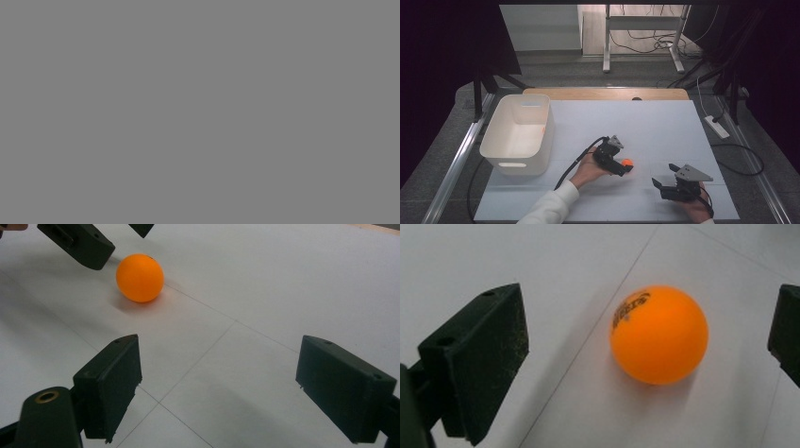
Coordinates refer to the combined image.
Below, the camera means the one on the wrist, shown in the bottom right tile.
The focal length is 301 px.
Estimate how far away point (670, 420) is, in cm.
13.1
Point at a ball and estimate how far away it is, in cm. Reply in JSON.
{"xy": [659, 334], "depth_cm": 10.6}
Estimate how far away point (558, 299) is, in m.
0.145
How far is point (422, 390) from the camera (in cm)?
6.4
